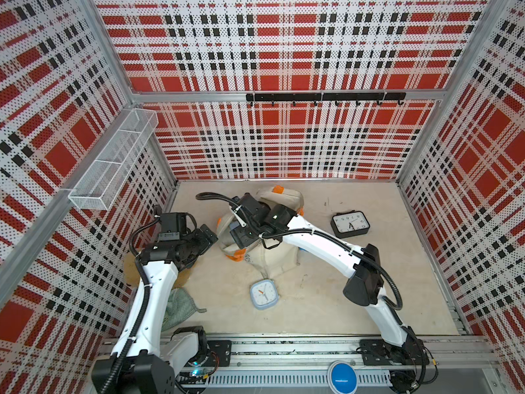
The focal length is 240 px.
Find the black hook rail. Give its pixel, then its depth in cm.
(336, 97), 88.6 cm
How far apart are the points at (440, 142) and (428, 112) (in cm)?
13.4
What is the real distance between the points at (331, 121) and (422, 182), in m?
0.505
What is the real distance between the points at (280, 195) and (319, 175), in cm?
42.5
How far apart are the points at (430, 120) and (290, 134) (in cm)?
57.7
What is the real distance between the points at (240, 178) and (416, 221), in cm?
89.4
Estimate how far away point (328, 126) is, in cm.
104.9
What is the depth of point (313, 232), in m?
0.540
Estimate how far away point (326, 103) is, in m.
0.960
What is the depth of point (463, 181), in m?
0.856
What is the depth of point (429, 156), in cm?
104.5
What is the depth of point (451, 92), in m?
0.877
